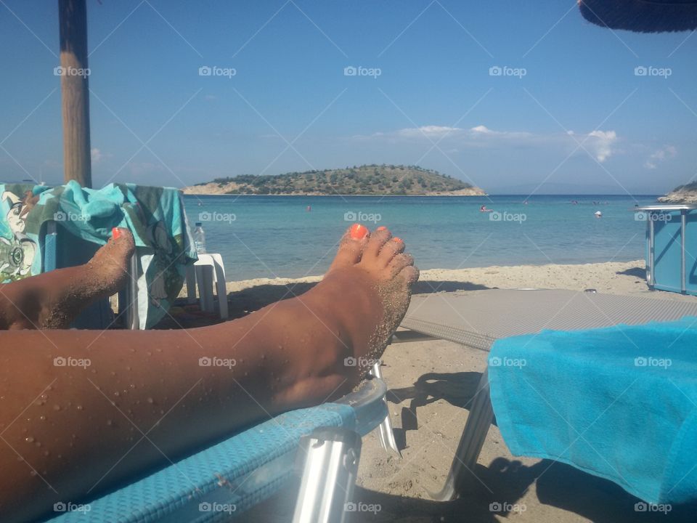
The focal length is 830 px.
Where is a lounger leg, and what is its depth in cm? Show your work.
Location: (470, 442)
Endpoints: (449, 500), (487, 372)
Apparent size = sqrt((487 - 449)^2 + (500 - 372)^2) = 134 px
Actual size: about 30.0 cm
Depth = focal length * actual size / apparent size = 830 * 30.0 / 134 = 185.8 cm
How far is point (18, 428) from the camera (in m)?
1.465
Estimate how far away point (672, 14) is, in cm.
227.9
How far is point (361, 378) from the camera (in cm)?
170.7
